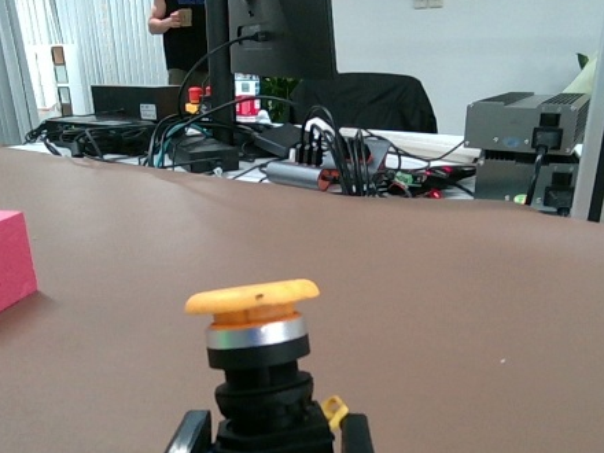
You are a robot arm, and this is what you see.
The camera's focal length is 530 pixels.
Going by depth from the camera, is the spot at 56,313 the nearer one relative to the spot at 331,372?
(A) No (B) Yes

(A) No

Check whether the spot at 100,308 lies at a greater depth than the spot at 173,95.
(A) No (B) Yes

(A) No

So how far away from us is the spot at 164,288 in this picture?
(A) 3.930 m (B) 1.817 m (C) 0.389 m (D) 0.840 m

(C) 0.389 m

Which of these two is further from the camera: the spot at 175,441, the spot at 574,280?
(A) the spot at 574,280 (B) the spot at 175,441

(A) the spot at 574,280

Say how far the spot at 331,372 is from the spot at 56,313.
(A) 0.192 m (B) 0.711 m (C) 0.369 m (D) 1.369 m

(A) 0.192 m

How much is the distance from the spot at 175,441 to the spot at 173,95?
(A) 0.559 m (B) 1.045 m

(B) 1.045 m

